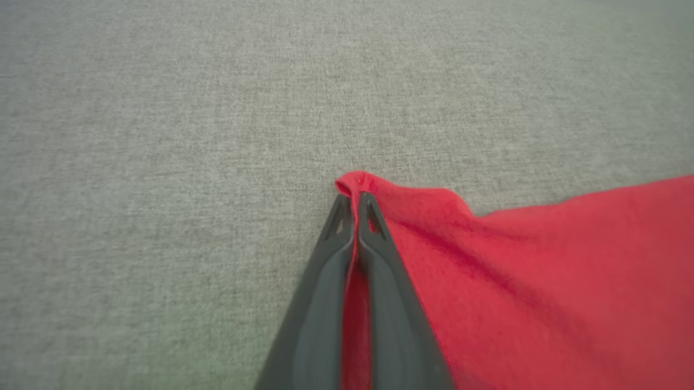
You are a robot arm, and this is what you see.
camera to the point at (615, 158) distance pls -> 11.3 cm
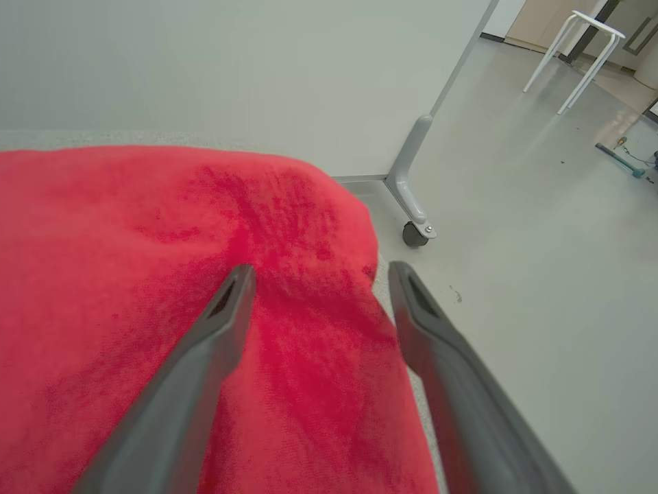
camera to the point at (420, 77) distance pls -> 64.2 cm
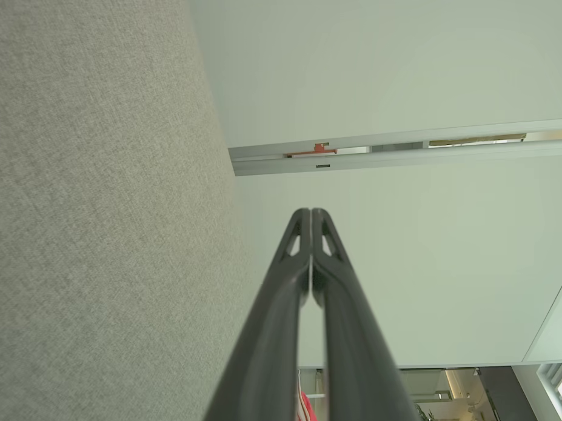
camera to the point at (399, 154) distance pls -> 70.9 cm
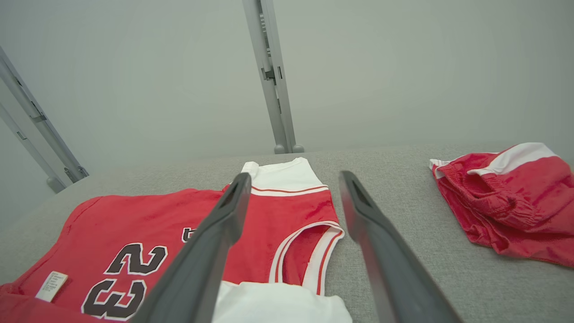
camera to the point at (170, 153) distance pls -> 90.6 cm
